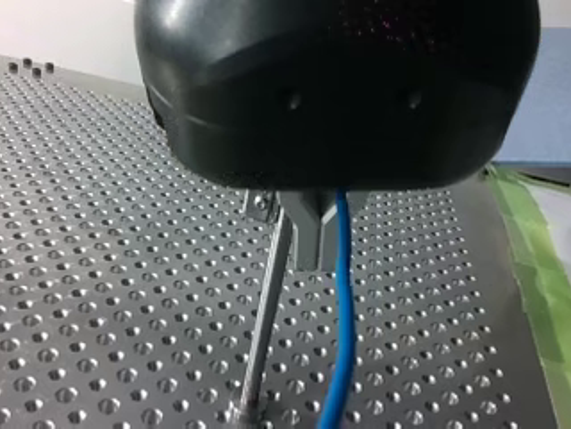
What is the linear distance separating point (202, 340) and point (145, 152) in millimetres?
258

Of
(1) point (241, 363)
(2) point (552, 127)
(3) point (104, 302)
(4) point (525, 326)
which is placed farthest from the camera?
(2) point (552, 127)

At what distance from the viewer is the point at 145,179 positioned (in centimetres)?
44.8

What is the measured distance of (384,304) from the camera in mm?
349

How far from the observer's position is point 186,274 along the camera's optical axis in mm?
339

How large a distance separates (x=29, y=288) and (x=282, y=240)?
6.79 inches

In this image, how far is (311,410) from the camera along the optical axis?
0.26 metres

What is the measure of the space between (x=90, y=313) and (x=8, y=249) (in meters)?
0.08

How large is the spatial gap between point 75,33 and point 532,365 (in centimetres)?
100.0

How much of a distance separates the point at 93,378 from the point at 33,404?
0.091 feet

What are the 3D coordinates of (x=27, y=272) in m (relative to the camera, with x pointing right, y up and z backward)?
(-0.150, -0.034, -0.314)

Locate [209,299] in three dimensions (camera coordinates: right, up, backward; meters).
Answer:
(-0.045, -0.051, -0.321)

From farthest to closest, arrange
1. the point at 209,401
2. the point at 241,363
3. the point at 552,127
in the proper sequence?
the point at 552,127, the point at 241,363, the point at 209,401

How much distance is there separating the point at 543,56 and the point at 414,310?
0.73 meters

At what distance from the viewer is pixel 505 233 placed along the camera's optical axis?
48.1cm

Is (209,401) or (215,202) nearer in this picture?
(209,401)

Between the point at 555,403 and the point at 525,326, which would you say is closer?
the point at 555,403

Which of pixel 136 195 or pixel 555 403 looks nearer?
pixel 555 403

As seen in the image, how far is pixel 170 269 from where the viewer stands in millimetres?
342

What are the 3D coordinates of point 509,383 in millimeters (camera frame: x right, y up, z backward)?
(125, -94, -302)

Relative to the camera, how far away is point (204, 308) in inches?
12.38

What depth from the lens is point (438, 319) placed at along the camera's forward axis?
13.62 inches

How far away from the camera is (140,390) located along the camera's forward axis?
9.88 inches
